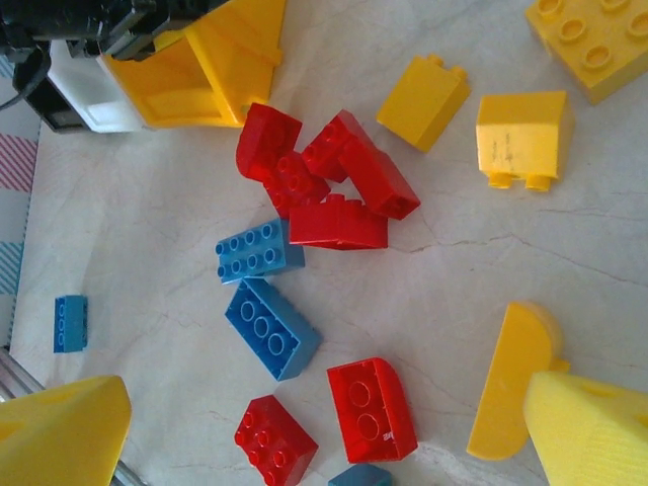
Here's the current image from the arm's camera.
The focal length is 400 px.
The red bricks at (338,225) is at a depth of 19.1 centimetres.
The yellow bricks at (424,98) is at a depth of 20.1 centimetres.
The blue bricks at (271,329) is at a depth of 24.4 centimetres.
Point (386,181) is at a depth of 19.3 centimetres.
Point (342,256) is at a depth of 24.3 centimetres.
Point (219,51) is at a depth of 24.5 centimetres.
